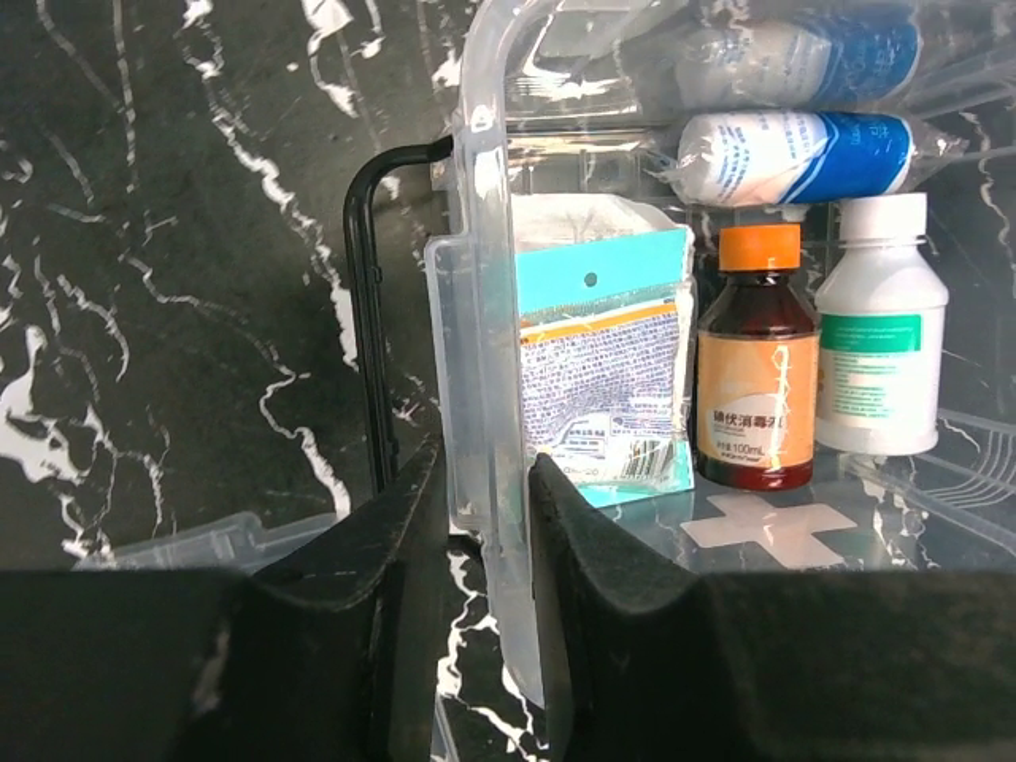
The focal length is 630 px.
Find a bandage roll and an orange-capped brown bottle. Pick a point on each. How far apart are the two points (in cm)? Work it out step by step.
Bandage roll: at (794, 151), depth: about 21.2 cm
Orange-capped brown bottle: at (758, 357), depth: about 22.2 cm
Offset in the image plane: about 7.1 cm
Depth offset = 22.2 - 21.2 = 1.0 cm
Total distance = sqrt(offset in the image plane^2 + depth offset^2) = sqrt(7.1^2 + 1.0^2) = 7.2 cm
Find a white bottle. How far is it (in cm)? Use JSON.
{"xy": [881, 326], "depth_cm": 22.2}
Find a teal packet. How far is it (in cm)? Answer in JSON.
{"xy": [604, 383], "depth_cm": 21.6}
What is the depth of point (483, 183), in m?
0.121
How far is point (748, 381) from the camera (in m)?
0.224
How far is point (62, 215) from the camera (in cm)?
21.3
